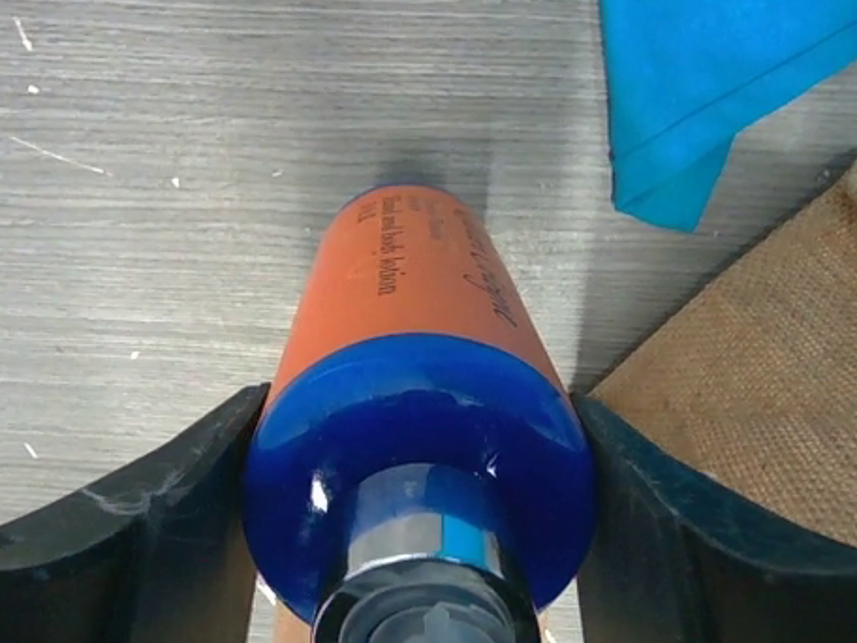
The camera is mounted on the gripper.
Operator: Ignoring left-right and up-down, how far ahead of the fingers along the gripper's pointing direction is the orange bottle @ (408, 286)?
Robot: 1 centimetre
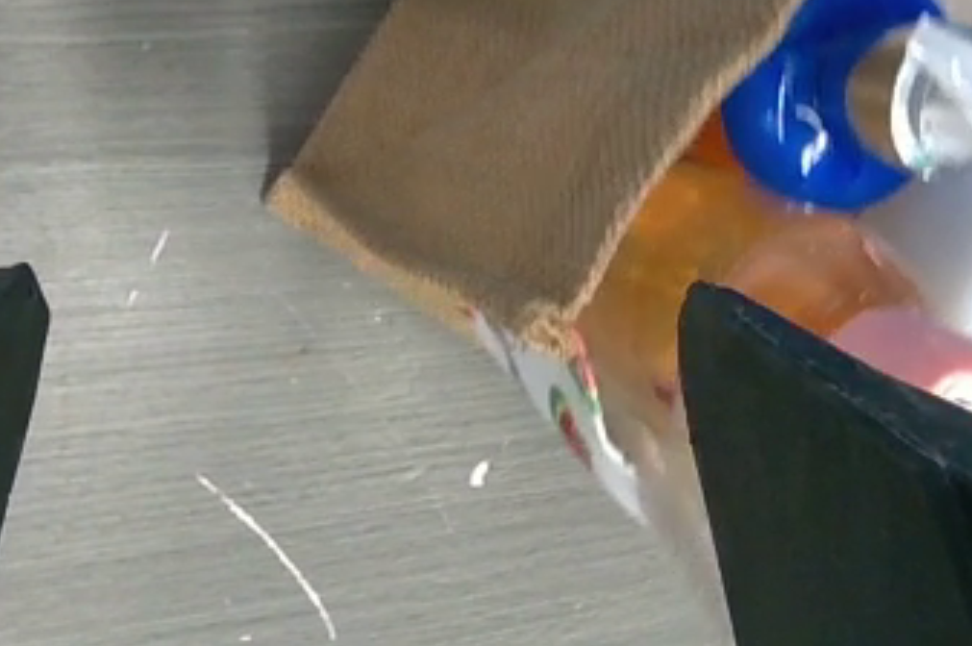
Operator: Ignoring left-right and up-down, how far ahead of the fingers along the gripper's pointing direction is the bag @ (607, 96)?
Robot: 7 centimetres
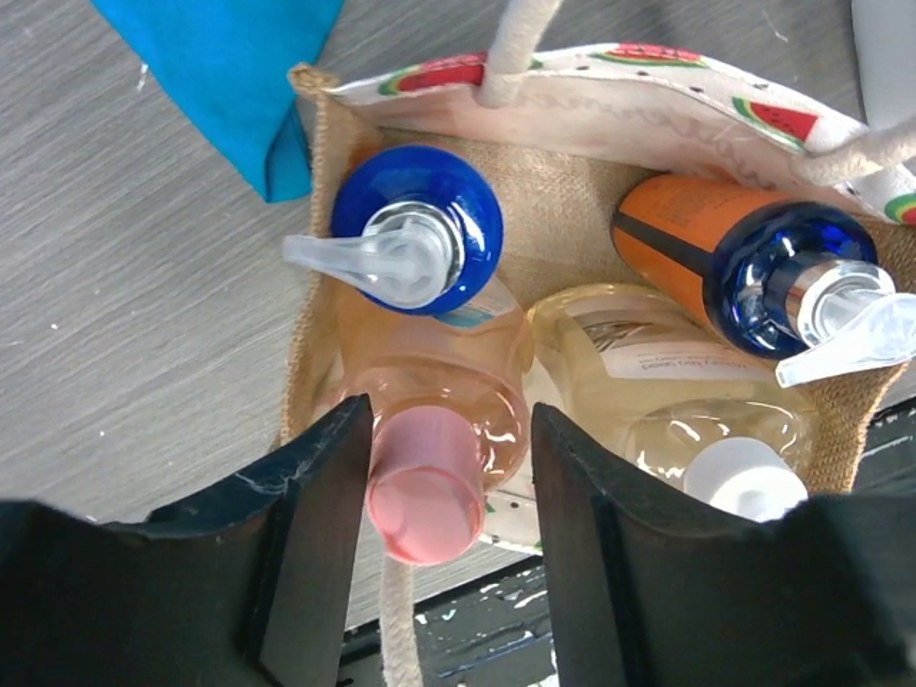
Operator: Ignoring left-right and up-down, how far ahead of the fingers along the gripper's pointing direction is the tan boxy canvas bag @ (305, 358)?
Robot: 3 centimetres
